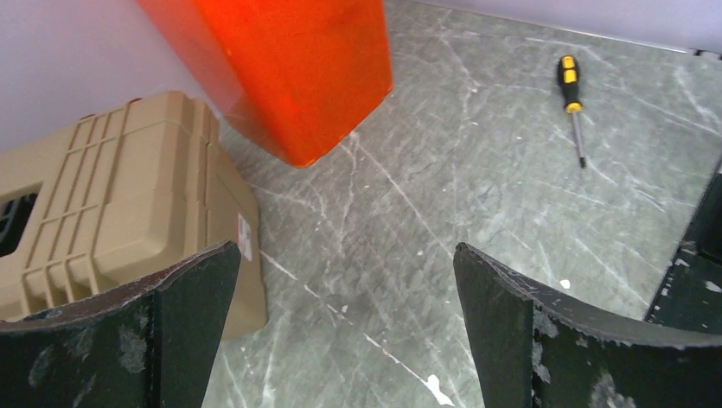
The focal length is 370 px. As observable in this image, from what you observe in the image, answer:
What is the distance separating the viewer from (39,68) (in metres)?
0.49

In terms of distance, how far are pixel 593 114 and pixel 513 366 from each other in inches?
21.16

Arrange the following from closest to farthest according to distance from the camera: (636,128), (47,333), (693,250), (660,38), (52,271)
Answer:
(47,333)
(52,271)
(693,250)
(636,128)
(660,38)

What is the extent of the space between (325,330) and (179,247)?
0.20 metres

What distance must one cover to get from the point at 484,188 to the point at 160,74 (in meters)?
0.54

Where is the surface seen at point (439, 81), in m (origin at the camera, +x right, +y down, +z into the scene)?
(0.132, -0.205, 0.626)

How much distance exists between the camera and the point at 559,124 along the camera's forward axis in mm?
520

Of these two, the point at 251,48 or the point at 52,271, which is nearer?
the point at 52,271

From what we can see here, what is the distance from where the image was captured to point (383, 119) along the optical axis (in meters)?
0.60

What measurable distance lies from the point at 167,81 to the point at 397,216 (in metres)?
0.45

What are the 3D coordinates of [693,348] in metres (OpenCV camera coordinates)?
(0.039, 0.017, 0.044)

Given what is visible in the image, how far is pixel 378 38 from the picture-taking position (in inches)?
21.63

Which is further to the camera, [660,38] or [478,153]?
[660,38]

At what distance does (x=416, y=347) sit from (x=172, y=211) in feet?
0.90

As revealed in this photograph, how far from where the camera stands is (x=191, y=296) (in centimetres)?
10.7

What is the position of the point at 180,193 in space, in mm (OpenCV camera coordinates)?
(-155, -9, 319)

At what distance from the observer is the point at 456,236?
458 millimetres

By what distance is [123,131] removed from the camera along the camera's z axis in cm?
35.8

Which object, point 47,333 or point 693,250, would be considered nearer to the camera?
point 47,333

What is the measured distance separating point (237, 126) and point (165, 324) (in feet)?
1.99

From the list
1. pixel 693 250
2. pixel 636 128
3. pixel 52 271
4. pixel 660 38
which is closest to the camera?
pixel 52 271

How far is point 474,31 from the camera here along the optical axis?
2.247 feet

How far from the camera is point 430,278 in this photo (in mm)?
435
